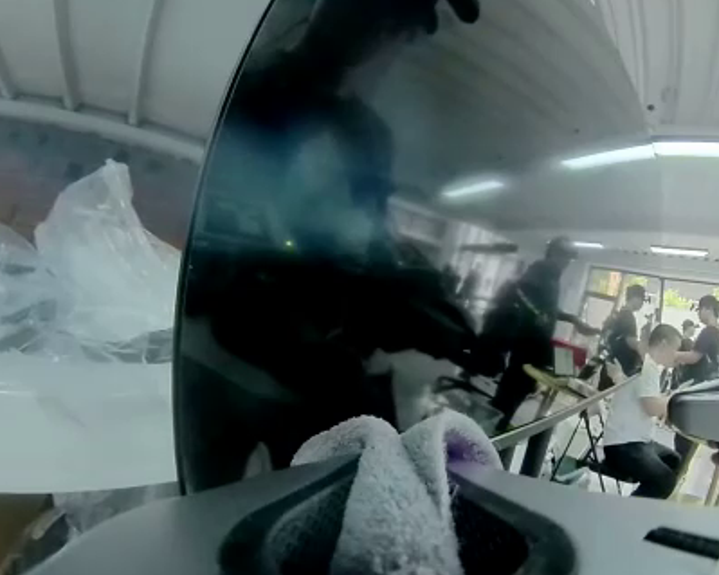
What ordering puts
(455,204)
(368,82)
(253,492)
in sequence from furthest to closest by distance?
1. (455,204)
2. (368,82)
3. (253,492)

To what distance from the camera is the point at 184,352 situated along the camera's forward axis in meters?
0.083

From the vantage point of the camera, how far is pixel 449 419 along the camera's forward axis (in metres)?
0.088

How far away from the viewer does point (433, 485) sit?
0.066 meters

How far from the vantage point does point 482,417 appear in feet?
0.532

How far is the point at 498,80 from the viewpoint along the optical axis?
0.129 metres

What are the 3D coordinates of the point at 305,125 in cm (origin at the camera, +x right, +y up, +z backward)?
(-1.9, 5.6, -8.8)

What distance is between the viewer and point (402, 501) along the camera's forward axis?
0.201ft

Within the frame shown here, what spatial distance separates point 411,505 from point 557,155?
0.239 metres

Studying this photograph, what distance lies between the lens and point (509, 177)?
0.481 feet

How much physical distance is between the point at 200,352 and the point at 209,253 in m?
0.032

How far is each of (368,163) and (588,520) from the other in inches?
5.42

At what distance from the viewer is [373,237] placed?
0.404 ft

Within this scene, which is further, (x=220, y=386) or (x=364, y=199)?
(x=364, y=199)

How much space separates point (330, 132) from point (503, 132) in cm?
10.9

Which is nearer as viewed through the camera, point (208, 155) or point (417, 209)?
point (208, 155)

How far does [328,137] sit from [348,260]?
0.049m

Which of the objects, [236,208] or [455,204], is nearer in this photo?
[236,208]

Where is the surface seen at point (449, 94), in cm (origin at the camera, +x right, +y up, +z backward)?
(4.1, 9.4, -11.6)

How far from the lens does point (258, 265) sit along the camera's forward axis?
0.089m

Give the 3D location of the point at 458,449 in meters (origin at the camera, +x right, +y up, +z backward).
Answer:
(0.037, -0.061, -0.086)

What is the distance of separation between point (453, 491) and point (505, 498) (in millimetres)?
17

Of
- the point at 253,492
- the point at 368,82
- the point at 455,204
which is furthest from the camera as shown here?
the point at 455,204
